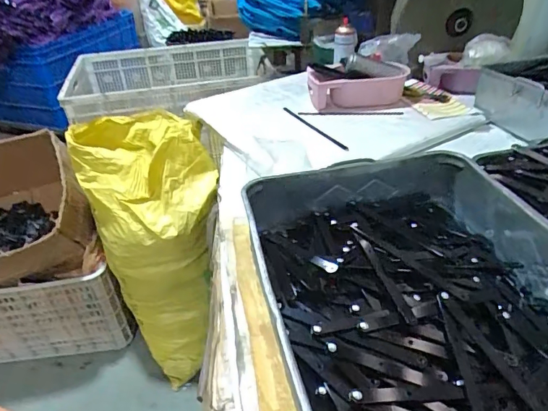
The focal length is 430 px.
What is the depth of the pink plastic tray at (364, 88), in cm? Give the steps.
Opposite edges: (306, 78), (410, 73)
Physical size ≈ 30.3 cm
Apparent size = √((410 - 306)² + (78 - 73)²) = 104 px
Distance from the camera = focal length · physical size / apparent size = 430 · 30.3 / 104 = 125.3 cm
